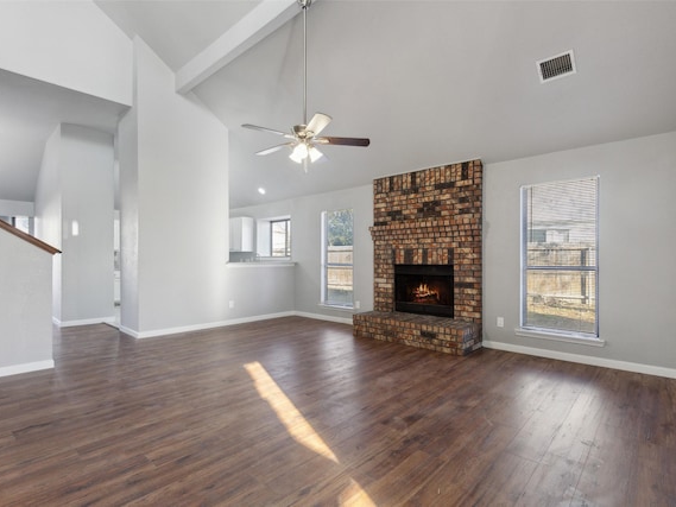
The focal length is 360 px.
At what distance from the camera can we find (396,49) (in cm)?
367

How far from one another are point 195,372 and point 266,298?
308cm

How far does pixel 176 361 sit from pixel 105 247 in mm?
3548

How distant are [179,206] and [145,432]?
377 centimetres

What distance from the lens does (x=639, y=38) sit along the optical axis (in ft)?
9.41

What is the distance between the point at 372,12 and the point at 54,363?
4883mm

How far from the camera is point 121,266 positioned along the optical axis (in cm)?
551

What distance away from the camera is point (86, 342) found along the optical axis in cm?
481

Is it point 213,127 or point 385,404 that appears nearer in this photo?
point 385,404

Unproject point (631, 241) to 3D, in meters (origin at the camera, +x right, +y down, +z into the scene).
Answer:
(3.01, -0.12, 3.71)

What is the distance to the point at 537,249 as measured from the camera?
4.40m

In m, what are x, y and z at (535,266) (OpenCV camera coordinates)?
(2.42, 0.16, 4.41)

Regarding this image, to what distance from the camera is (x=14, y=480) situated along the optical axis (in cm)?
186

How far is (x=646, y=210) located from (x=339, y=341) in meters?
3.74

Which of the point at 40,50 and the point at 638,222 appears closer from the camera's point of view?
the point at 638,222

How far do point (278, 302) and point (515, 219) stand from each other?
435 centimetres

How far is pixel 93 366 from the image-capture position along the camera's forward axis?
3.79 metres

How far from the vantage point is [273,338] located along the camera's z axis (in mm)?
5056

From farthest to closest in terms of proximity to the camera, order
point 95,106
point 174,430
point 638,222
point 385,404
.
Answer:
1. point 95,106
2. point 638,222
3. point 385,404
4. point 174,430

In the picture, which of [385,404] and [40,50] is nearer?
[385,404]

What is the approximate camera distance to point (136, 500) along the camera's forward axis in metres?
1.70

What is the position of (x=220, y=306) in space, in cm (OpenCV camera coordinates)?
(-196, 89, 591)

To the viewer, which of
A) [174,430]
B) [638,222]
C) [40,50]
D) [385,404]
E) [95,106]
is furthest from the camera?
[95,106]
